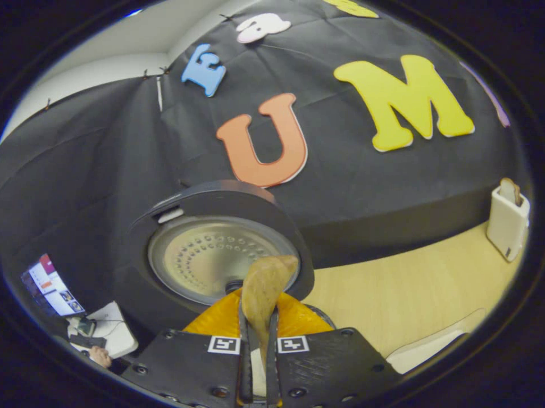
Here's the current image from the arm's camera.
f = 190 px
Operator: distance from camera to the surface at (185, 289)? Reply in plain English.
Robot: Depth: 15.8 cm.
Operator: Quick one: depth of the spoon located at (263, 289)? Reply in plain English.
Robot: The camera is 9.4 cm from the spoon located at (263, 289).
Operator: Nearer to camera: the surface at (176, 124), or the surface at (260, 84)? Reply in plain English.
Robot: Pretty sure it's the surface at (260, 84).
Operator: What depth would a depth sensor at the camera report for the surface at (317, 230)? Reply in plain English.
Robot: About 62.8 cm.
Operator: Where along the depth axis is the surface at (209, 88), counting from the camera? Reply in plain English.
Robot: Depth: 63.4 cm.
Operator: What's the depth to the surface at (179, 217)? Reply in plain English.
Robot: About 11.9 cm from the camera.
